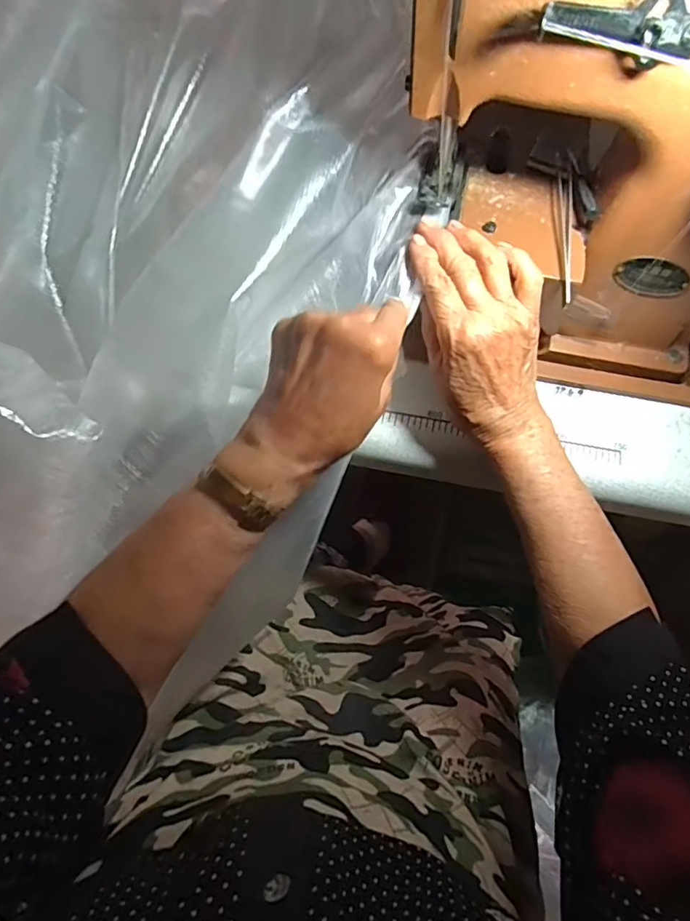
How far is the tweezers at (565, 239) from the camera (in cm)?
38.0
